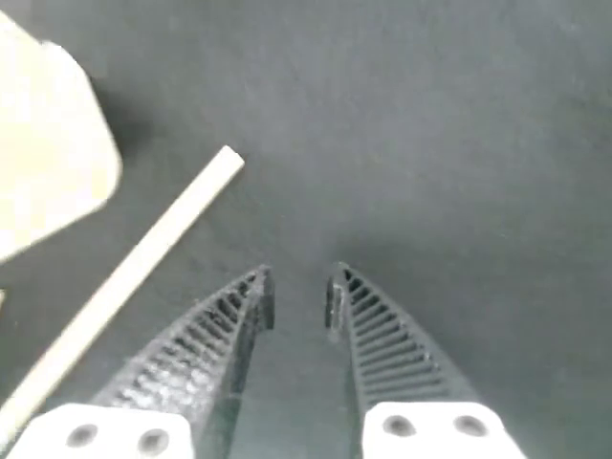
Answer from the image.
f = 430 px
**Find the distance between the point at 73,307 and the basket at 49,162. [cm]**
Somewhere around 5.5 centimetres.

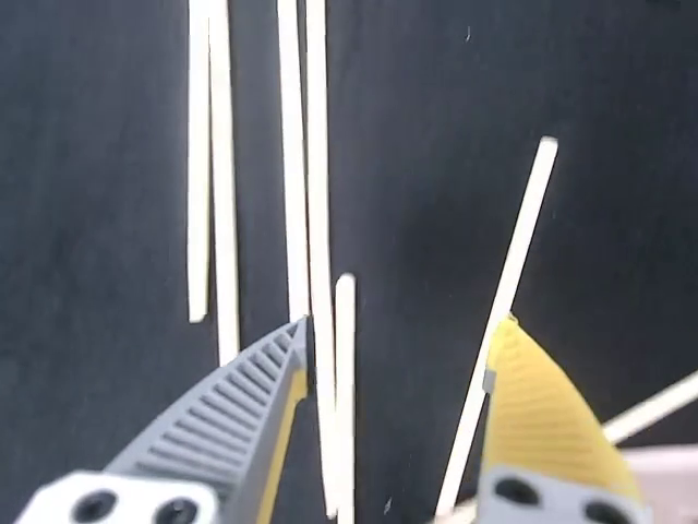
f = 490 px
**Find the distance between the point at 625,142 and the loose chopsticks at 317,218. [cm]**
Somewhere around 10.2 centimetres.

